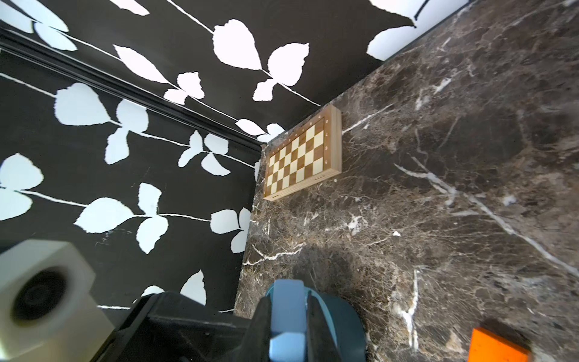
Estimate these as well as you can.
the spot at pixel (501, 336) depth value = 15.8 centimeters.
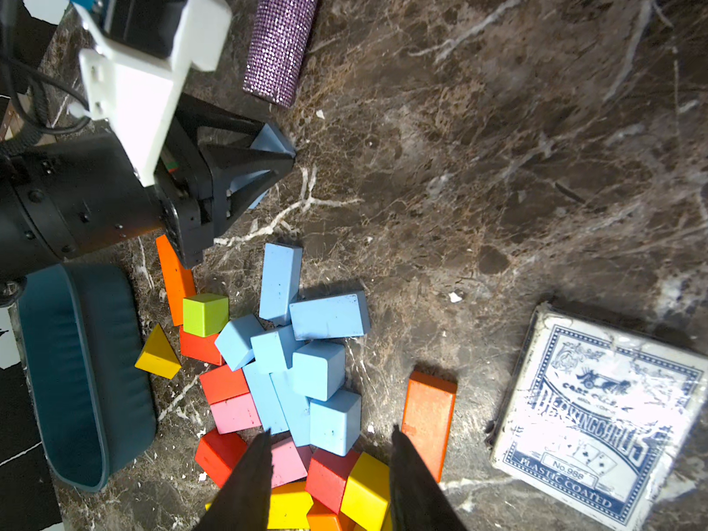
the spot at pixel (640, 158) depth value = 16.1 centimeters.
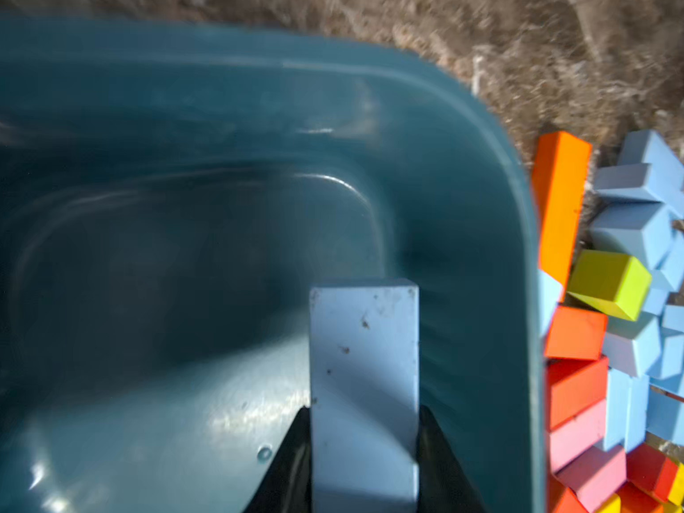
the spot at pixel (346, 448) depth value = 7.8 centimeters.
